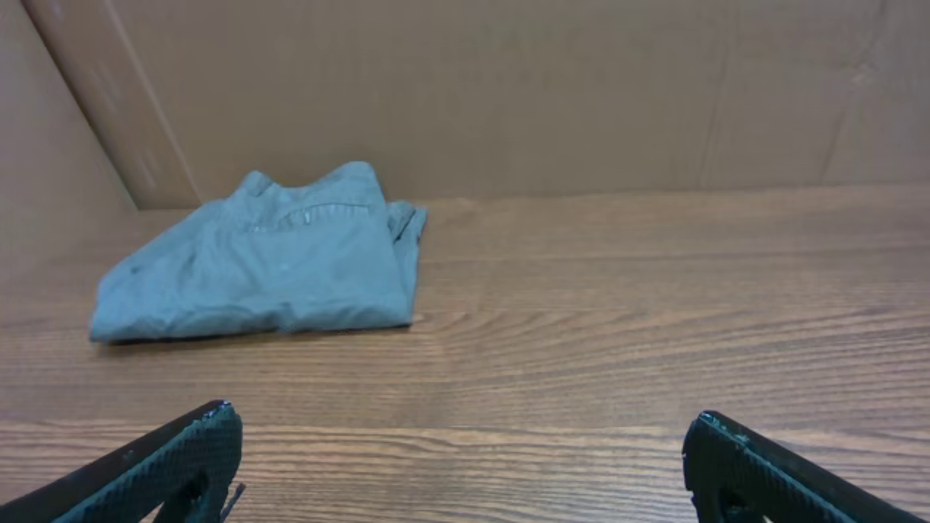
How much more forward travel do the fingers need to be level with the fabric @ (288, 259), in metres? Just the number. 0.325
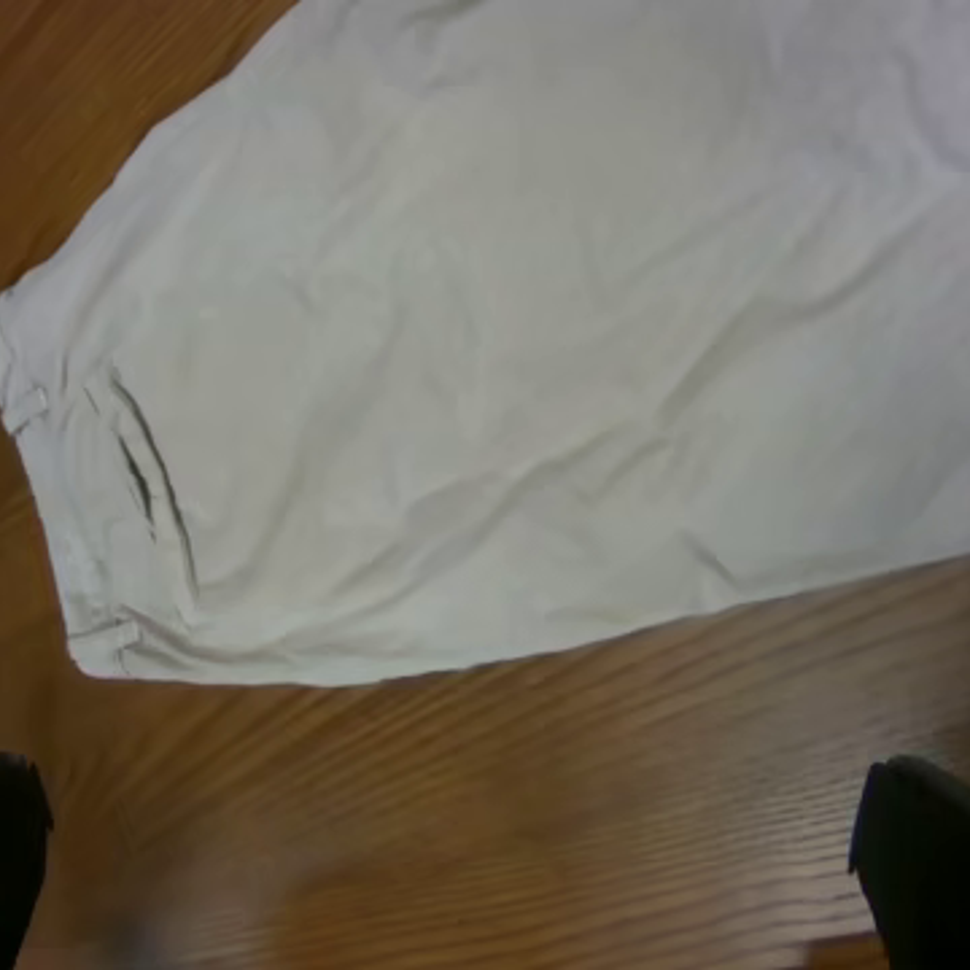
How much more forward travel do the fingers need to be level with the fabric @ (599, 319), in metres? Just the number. 0.273
